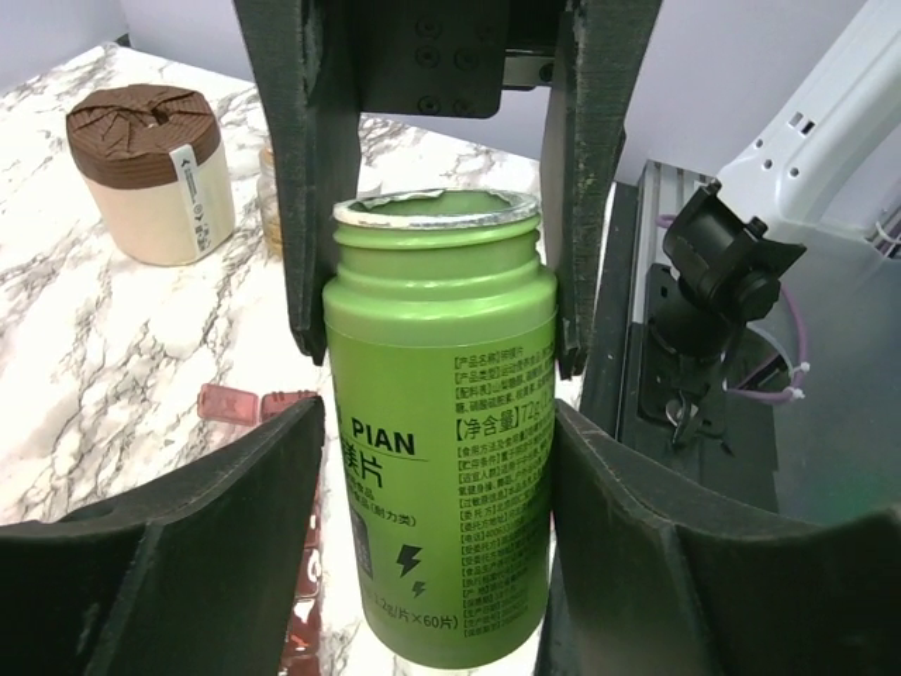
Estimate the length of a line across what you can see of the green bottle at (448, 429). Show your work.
True size ≈ 4.4 cm
Edges: (339, 429), (552, 429)
Size in pixels = 552 − 339 = 213 px
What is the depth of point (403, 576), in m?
0.117
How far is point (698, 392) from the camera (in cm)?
46.2
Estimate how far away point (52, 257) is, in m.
0.475
